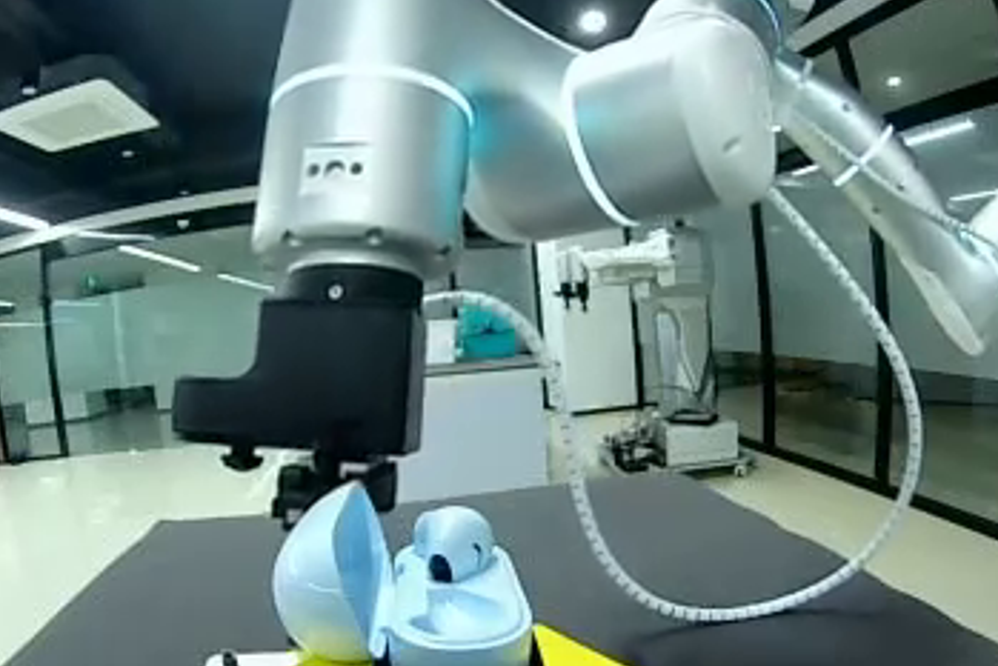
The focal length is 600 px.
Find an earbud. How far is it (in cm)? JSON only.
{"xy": [453, 538], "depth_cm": 10.8}
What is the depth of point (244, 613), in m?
0.460
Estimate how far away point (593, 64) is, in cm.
27.1
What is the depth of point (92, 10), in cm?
195.6
